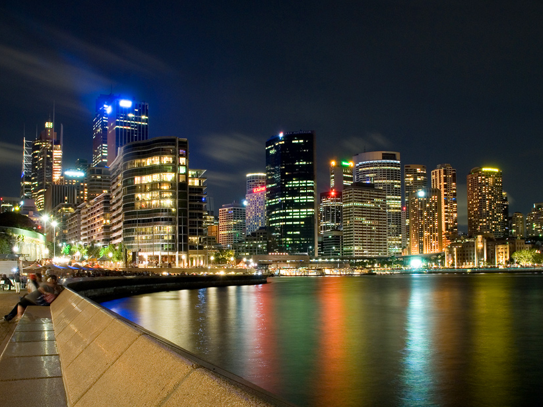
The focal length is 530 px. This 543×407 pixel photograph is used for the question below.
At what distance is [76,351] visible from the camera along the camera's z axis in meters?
8.82

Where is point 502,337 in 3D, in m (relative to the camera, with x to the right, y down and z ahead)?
(13.58, 7.88, 30.69)

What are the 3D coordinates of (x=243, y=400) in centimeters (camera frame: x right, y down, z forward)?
(-21, 153, 410)

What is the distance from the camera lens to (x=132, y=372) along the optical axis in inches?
230

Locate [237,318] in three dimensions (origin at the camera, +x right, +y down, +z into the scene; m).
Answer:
(-2.59, 8.75, 40.09)

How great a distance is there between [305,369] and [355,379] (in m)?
2.44

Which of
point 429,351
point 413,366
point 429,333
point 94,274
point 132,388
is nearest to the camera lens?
point 132,388

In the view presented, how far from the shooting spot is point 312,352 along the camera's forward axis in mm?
24688

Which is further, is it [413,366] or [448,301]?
[448,301]

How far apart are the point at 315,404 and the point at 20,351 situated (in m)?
8.61

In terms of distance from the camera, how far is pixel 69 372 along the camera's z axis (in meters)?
7.80

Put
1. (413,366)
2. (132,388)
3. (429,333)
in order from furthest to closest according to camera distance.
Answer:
(429,333) > (413,366) > (132,388)

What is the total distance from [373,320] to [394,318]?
7.14 feet

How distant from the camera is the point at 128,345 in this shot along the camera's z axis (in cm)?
668

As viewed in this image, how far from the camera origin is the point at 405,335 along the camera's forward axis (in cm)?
3136

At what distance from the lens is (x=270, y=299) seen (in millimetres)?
64963

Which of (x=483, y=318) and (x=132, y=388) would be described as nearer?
(x=132, y=388)

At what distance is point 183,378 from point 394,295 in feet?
252

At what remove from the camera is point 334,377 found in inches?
751

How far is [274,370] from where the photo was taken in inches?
802

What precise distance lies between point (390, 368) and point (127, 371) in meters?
16.9

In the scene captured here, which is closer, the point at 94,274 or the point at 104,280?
the point at 104,280

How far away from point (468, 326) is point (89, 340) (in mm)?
32359
